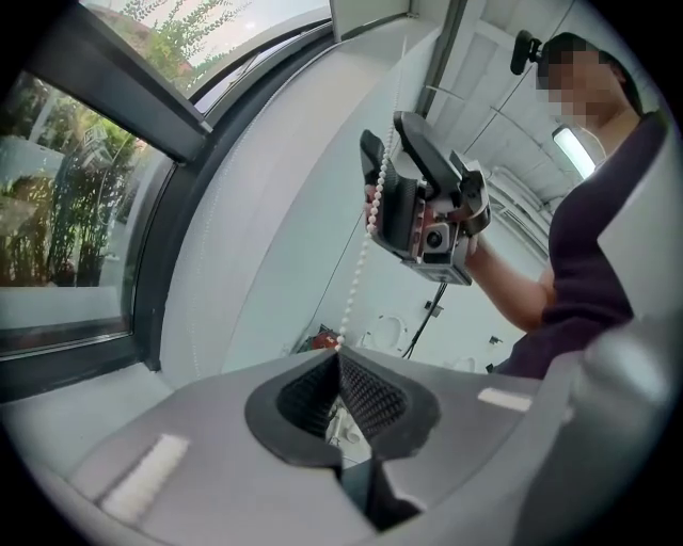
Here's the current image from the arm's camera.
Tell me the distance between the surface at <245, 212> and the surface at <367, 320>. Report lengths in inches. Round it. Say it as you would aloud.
Sixty-four inches.

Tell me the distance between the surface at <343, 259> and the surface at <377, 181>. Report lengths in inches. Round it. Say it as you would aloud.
Forty-two inches.

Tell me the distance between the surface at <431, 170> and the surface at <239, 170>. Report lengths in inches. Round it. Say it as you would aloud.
Thirteen inches.

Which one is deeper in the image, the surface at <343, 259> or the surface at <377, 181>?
The surface at <343, 259>.

